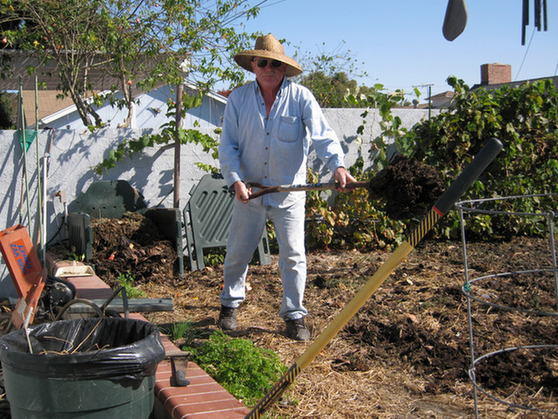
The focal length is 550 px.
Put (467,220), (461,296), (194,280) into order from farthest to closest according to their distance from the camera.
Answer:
(467,220) > (194,280) > (461,296)

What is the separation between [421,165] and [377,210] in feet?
13.0

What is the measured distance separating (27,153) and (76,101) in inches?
61.4

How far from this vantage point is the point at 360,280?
535 cm

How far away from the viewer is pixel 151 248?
5.74 m

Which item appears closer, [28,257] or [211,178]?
[28,257]

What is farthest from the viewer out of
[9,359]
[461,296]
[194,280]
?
[194,280]

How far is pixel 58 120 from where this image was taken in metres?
22.0

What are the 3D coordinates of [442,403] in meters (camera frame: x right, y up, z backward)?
(0.84, -0.99, -2.82)

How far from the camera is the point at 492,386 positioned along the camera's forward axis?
2962 millimetres

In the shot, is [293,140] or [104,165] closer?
[293,140]

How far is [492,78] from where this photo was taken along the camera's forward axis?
33049 mm

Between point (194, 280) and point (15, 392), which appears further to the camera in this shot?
point (194, 280)

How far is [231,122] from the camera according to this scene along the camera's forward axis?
13.1 ft

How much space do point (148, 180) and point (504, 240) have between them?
4.55 meters

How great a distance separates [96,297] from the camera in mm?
4186

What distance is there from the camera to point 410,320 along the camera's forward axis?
13.3 feet

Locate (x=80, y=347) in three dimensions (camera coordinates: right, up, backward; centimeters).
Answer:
(-92, -64, -254)

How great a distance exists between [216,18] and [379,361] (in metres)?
5.79

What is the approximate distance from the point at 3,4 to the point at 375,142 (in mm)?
4939

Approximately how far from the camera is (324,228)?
6738mm

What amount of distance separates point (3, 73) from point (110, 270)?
367cm

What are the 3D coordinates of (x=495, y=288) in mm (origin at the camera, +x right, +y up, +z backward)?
(1911, -697, -4882)
